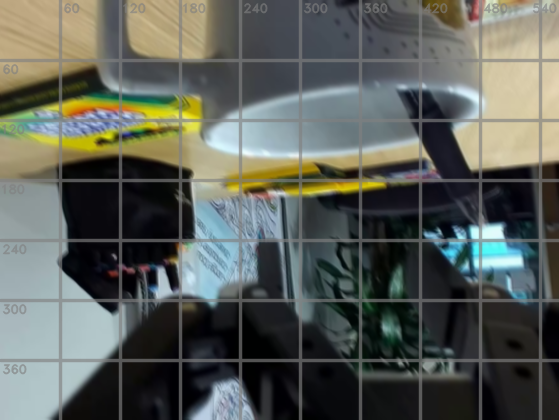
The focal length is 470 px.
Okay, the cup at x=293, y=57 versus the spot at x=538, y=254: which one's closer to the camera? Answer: The nearer one is the cup at x=293, y=57.
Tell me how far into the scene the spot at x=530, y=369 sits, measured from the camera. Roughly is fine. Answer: 9 centimeters, roughly.
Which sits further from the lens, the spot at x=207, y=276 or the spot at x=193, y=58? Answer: It's the spot at x=207, y=276.
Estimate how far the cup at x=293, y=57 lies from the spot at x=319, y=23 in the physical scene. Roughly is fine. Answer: I'd say 1 centimeter.
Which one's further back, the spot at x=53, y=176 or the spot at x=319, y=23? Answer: That's the spot at x=53, y=176.
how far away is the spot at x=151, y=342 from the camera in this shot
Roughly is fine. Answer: Somewhere near 10 centimeters.
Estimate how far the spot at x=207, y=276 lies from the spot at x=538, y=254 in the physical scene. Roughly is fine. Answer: Close to 413 centimeters.
